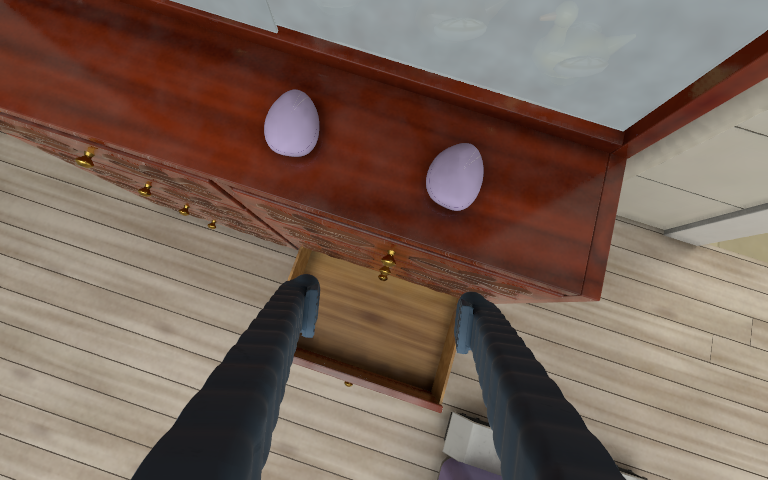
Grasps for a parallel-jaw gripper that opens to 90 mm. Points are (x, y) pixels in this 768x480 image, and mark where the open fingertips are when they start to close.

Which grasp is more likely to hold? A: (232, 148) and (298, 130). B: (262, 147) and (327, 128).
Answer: B

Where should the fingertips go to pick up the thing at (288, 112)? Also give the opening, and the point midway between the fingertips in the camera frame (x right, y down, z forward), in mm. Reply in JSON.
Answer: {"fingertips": [[260, 129], [328, 129]], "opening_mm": 88, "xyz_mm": [-117, -145, 443]}

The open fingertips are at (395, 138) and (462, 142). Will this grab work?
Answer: No

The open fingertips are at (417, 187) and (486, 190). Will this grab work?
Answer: Yes

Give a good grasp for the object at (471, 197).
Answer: [[423, 163], [483, 199]]

